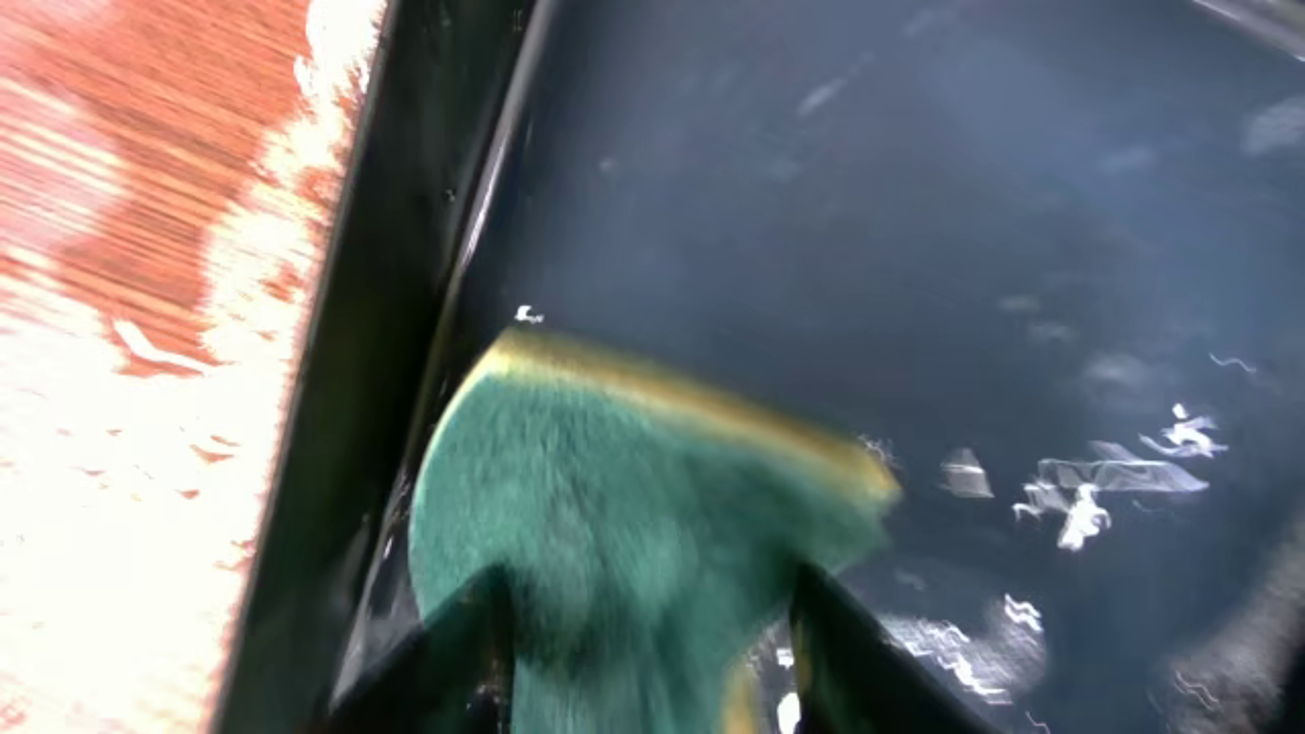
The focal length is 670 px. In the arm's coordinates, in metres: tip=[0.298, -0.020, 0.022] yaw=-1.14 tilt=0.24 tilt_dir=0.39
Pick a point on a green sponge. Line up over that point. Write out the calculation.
Green sponge: at (610, 508)
Where the gripper would land: (646, 602)
Gap right in the picture ≈ -0.005 m
Gap up in the picture ≈ 0.015 m
Picture right, in the arm's axes = (cos(yaw), sin(yaw)) = (cos(-1.14), sin(-1.14)) = (0.418, -0.909)
Picture up, in the arm's axes = (-sin(yaw), cos(yaw)) = (0.909, 0.418)
Move = gap right × picture right + gap up × picture up = -0.005 × (0.418, -0.909) + 0.015 × (0.909, 0.418) = (0.012, 0.011) m
New position = tip + move = (0.298, -0.020) + (0.012, 0.011) = (0.310, -0.009) m
Length of the move = √(0.012² + 0.011²) = 0.016 m
Lined up to begin with (within 0.02 m)? 0.016 < 0.02, so yes
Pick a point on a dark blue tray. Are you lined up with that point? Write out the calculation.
Dark blue tray: at (857, 243)
Where the gripper would land: (646, 602)
Gap right in the picture ≈ 0.036 m
Gap up in the picture ≈ 0.050 m
Picture right, in the arm's axes = (cos(yaw), sin(yaw)) = (cos(-1.14), sin(-1.14)) = (0.418, -0.909)
Picture up, in the arm's axes = (-sin(yaw), cos(yaw)) = (0.909, 0.418)
Move = gap right × picture right + gap up × picture up = 0.036 × (0.418, -0.909) + 0.050 × (0.909, 0.418) = (0.060, -0.012) m
New position = tip + move = (0.298, -0.020) + (0.060, -0.012) = (0.358, -0.032) m
Length of the move = √(0.060² + (-0.012)²) = 0.061 m
Lined up (within 0.02 m)? 0.061 ≥ 0.02, so no
